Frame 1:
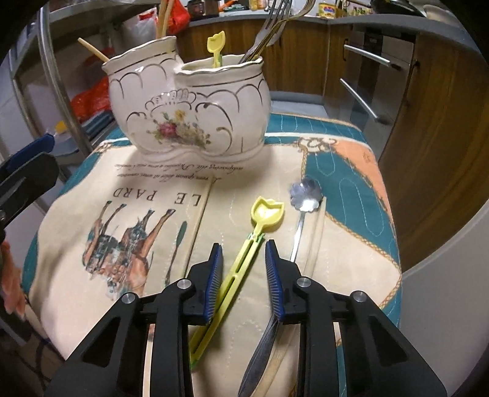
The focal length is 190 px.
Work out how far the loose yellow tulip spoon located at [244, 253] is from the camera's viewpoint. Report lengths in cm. 12.3 cm.
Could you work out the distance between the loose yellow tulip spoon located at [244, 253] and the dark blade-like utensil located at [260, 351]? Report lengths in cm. 6.6 cm.
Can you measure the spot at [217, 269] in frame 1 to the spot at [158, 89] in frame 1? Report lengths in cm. 15.3 cm.
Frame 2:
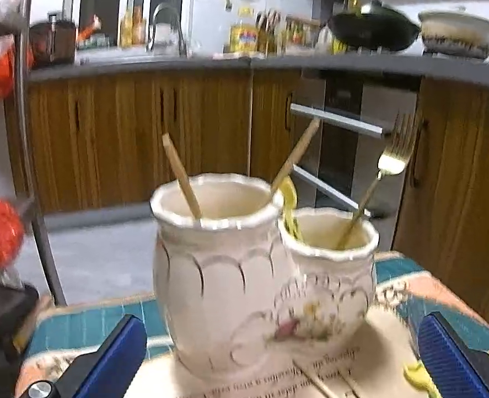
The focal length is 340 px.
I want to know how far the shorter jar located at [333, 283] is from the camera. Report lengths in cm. 22.2 cm.
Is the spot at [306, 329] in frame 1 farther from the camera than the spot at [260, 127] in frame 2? No.
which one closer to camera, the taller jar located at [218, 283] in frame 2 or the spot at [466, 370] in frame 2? The spot at [466, 370] in frame 2.
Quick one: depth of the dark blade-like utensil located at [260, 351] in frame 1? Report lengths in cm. 8.6 cm.
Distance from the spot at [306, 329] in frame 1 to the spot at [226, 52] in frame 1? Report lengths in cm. 163.1 cm.
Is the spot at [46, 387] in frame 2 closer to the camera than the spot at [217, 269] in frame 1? Yes.
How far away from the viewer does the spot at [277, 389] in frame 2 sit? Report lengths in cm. 22.0 cm.
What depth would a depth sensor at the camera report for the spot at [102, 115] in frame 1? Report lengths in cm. 39.3 cm.
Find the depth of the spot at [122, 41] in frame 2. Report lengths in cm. 183.0 cm.
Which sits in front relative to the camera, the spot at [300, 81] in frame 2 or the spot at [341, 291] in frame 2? The spot at [341, 291] in frame 2.
